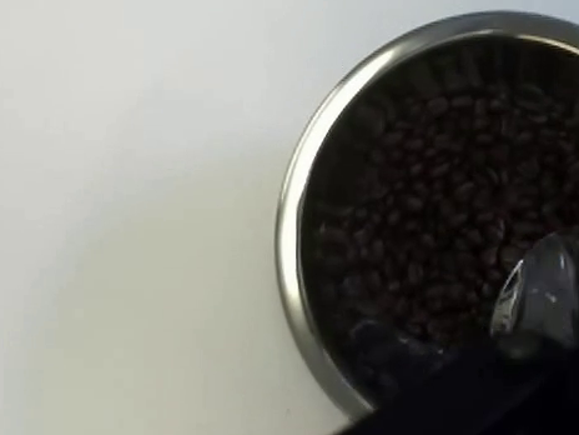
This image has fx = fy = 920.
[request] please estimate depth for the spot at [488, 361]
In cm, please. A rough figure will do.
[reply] approx. 12 centimetres
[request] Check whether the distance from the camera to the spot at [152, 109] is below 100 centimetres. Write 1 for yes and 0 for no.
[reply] 1
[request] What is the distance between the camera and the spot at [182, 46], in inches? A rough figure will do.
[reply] approx. 18 inches
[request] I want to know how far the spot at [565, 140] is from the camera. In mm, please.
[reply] approx. 429 millimetres
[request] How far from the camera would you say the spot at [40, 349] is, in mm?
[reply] approx. 471 millimetres
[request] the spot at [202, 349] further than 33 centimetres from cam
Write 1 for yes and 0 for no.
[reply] 1
